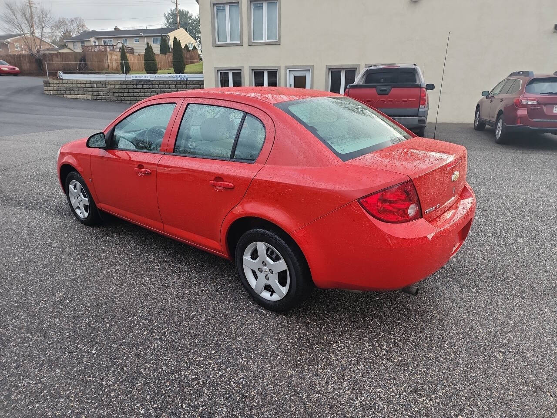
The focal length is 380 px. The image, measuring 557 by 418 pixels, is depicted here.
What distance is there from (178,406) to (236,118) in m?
1.97

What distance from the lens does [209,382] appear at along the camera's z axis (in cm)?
221

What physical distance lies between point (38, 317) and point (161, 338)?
1.01 m

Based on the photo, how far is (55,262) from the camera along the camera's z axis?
367 cm

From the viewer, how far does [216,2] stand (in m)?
18.0

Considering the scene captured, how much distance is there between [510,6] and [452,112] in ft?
14.0

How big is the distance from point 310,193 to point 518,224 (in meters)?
3.45

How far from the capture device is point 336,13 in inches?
642

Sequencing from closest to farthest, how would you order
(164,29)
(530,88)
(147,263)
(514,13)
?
(147,263), (530,88), (514,13), (164,29)

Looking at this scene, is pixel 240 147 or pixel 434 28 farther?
pixel 434 28

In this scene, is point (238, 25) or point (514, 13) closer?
point (514, 13)

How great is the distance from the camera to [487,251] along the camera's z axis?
3.83 m

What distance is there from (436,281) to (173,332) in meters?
2.21

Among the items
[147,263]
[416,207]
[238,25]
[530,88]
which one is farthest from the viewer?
[238,25]

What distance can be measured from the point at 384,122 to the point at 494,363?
2.02m

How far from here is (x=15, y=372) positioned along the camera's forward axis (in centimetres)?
228

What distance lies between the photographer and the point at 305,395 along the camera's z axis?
2.11m

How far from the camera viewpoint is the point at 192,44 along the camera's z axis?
64.5 meters

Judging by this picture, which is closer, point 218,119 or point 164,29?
point 218,119

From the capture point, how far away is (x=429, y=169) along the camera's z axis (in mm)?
2422

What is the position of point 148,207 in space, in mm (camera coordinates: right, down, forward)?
(-1225, -10, 3566)

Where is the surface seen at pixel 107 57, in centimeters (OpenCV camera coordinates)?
(-1221, -1081, 2712)

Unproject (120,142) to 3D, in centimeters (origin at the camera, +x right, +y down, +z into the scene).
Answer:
(-158, -67, 380)
